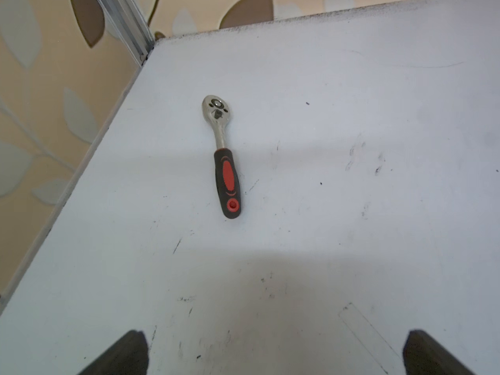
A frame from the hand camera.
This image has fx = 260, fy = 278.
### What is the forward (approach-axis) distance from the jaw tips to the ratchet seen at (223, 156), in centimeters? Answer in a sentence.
Only counting the approach direction, the ratchet seen at (223, 156) is forward of the fingertip plane by 17.3 cm.

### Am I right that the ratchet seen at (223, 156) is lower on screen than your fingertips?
Nope.

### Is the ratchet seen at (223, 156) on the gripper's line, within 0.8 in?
nope

